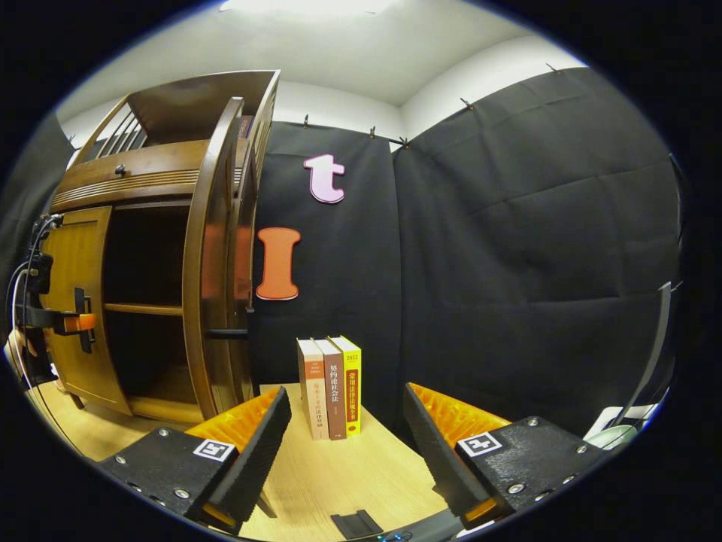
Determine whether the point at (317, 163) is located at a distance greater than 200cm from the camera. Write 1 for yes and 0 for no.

0

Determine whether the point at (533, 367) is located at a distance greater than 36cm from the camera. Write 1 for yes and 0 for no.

1

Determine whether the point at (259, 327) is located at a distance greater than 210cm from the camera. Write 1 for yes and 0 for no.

0

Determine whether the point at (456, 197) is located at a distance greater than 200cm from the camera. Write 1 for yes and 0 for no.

0

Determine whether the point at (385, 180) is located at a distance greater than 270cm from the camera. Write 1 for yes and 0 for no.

0

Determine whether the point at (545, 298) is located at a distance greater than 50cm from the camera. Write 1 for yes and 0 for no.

1

